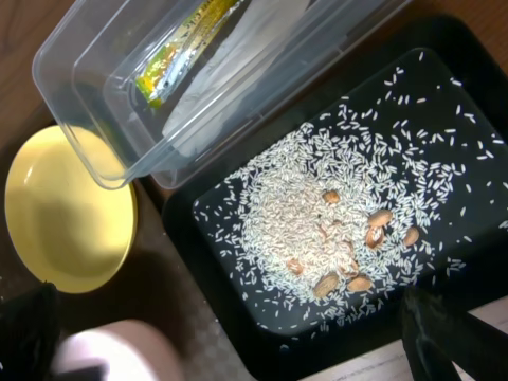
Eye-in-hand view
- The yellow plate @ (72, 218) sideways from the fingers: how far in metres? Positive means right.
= -0.179
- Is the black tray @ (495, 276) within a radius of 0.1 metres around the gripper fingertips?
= No
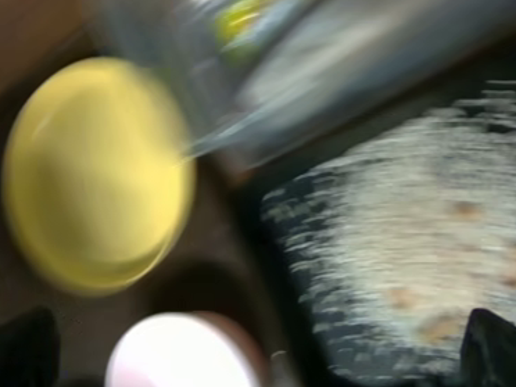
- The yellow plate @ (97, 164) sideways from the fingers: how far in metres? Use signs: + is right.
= -0.137
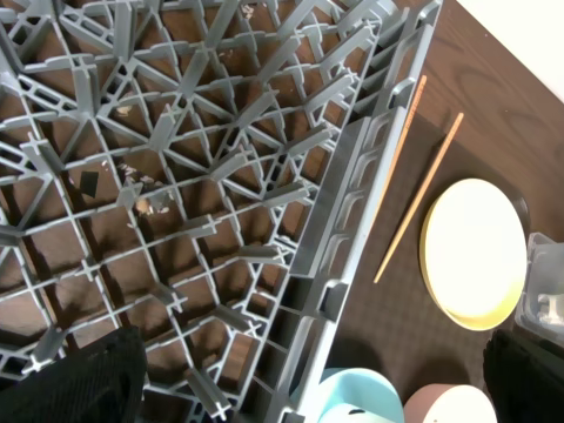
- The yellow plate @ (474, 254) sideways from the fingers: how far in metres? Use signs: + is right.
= 0.202
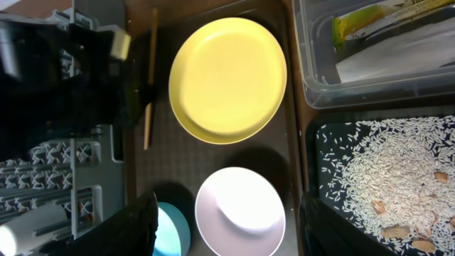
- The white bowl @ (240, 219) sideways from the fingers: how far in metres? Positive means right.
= 0.020
